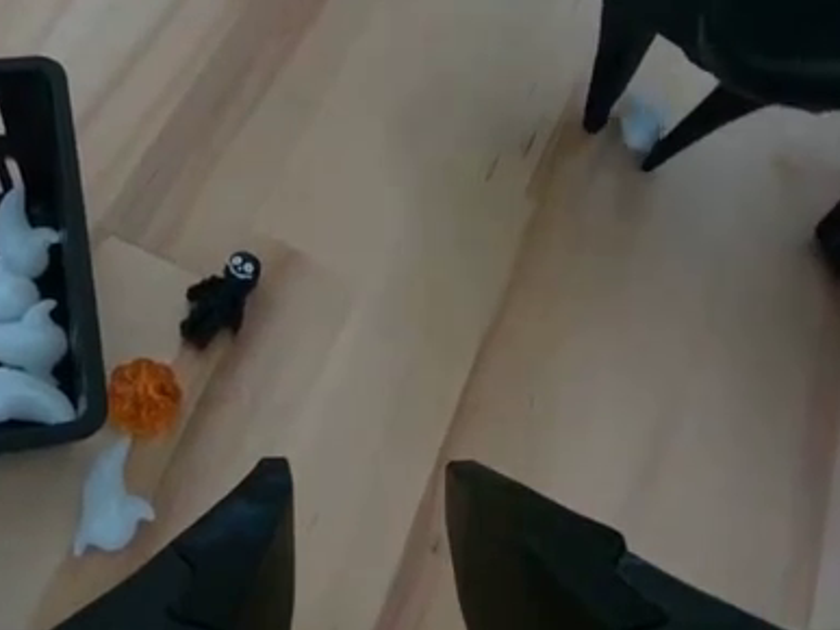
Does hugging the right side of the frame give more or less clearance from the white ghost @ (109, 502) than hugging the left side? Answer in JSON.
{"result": "more"}
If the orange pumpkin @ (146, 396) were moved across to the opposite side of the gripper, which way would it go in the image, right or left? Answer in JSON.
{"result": "right"}
